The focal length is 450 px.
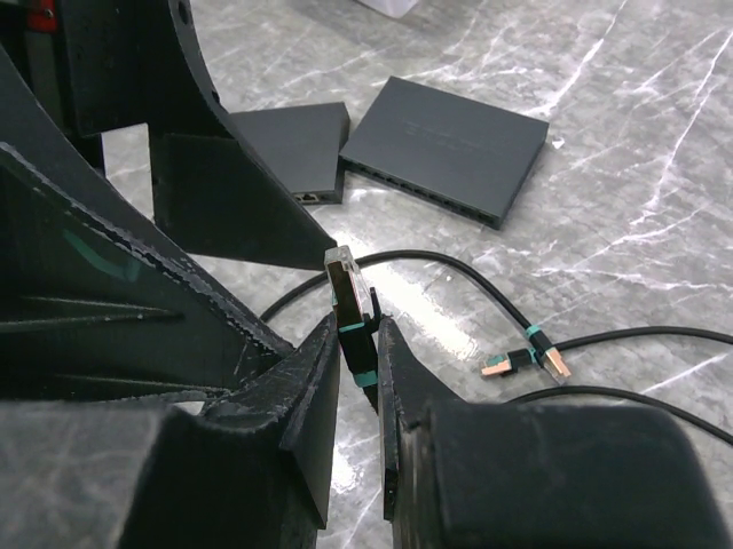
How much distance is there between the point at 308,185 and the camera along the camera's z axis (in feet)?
1.338

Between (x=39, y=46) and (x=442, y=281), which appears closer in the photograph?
(x=39, y=46)

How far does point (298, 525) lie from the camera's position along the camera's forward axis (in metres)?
0.077

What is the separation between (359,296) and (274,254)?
0.067 m

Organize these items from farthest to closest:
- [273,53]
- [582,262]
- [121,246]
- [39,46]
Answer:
[273,53]
[582,262]
[39,46]
[121,246]

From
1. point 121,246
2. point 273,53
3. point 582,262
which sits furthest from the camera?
point 273,53

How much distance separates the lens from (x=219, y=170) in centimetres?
17.8

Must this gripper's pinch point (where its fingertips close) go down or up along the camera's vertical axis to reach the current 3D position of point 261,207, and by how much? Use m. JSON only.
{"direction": "up", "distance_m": 0.045}

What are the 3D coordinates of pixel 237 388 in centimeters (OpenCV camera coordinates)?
(-3.5, 3.0, 11.5)

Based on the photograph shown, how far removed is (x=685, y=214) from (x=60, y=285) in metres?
0.412

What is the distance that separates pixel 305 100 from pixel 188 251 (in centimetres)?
33.7

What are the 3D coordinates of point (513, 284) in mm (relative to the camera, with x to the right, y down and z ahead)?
(112, 10, 364)

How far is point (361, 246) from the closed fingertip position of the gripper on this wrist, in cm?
25.8

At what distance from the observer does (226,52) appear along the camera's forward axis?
534 mm

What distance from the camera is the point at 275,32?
0.528 m

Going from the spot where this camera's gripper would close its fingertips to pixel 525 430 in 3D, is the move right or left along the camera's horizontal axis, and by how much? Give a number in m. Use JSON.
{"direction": "right", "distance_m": 0.016}

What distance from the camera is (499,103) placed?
42.9 centimetres

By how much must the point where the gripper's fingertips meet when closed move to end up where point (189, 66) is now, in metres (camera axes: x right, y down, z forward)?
(-0.063, -0.094, 0.014)

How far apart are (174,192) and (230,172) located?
0.026 meters

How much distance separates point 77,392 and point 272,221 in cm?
9.7

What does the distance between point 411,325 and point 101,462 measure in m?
0.342

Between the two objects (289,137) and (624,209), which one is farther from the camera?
(289,137)

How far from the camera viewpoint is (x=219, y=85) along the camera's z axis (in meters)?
0.516

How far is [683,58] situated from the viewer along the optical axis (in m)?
0.407

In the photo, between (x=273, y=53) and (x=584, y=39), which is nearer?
(x=584, y=39)

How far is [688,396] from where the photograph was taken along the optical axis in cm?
31.1

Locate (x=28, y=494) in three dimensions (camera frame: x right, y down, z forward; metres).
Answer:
(-0.023, 0.015, 0.030)
